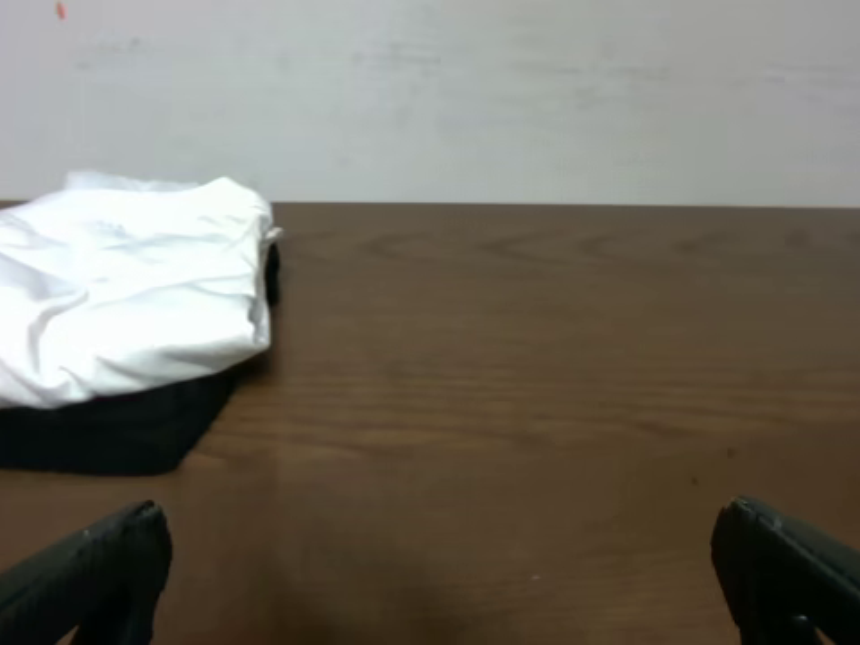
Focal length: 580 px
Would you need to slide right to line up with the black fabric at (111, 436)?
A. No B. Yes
A.

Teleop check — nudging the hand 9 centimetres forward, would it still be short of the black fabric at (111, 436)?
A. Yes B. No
A.

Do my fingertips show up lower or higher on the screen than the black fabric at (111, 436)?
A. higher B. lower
B.

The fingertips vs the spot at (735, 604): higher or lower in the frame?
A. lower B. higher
B.

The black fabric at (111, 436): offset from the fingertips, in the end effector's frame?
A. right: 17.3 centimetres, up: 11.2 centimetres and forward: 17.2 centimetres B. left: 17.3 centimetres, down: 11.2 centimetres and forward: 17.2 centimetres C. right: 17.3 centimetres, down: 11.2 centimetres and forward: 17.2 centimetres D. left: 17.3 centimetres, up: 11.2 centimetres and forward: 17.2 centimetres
B.

